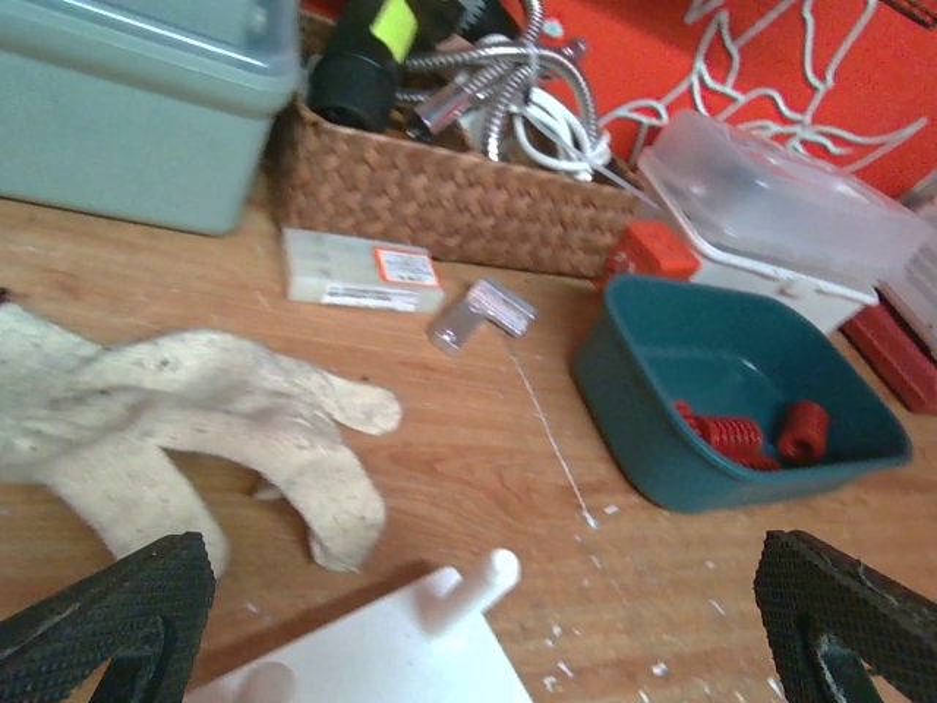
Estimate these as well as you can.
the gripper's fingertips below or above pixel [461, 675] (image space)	above
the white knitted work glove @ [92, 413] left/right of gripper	left
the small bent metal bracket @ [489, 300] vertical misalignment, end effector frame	down: 6.3 centimeters
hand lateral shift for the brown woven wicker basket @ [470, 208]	left: 0.9 centimeters
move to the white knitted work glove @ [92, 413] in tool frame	left: 15.3 centimeters, down: 4.3 centimeters, forward: 11.6 centimeters
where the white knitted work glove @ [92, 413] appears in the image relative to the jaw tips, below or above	above
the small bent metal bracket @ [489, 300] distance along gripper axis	30.3 centimeters
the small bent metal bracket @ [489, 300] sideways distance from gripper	right: 0.4 centimeters
